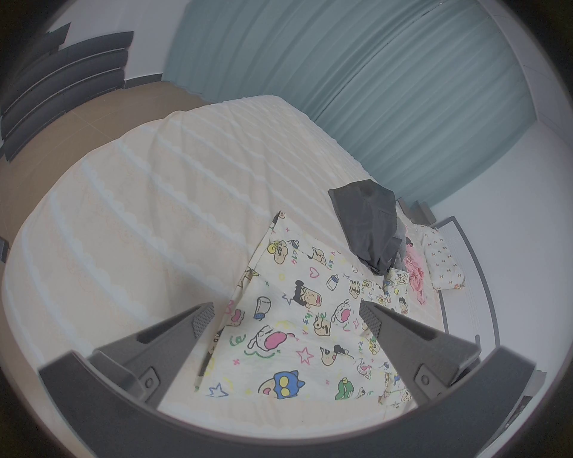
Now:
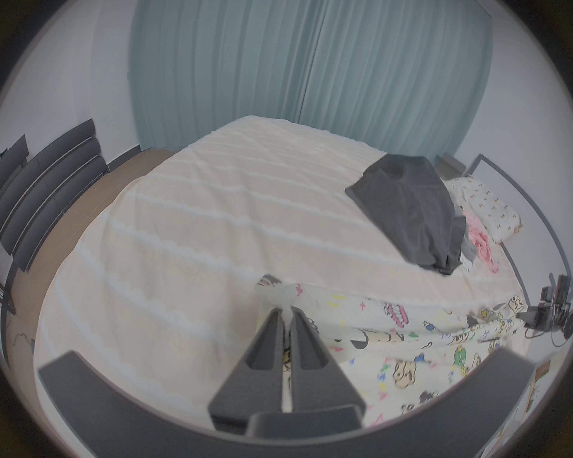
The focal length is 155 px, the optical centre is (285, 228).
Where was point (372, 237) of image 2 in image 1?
[334, 226]
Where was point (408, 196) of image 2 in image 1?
[368, 210]
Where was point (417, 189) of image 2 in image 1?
[376, 209]
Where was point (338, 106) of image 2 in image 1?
[354, 123]
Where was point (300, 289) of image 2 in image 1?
[286, 228]
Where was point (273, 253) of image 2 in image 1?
[274, 205]
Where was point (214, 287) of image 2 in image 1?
[237, 209]
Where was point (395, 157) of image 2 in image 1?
[373, 183]
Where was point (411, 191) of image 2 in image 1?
[371, 208]
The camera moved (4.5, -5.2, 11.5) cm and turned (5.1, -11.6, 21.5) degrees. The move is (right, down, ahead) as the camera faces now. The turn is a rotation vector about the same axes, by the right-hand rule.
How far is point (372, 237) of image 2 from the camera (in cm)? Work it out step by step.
In image 1: (334, 226)
Lens distortion: too large to triangulate
Depth ≈ 26.0 cm
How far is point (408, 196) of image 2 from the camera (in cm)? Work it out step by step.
In image 1: (368, 210)
Lens distortion: too large to triangulate
Depth ≈ 24.6 cm
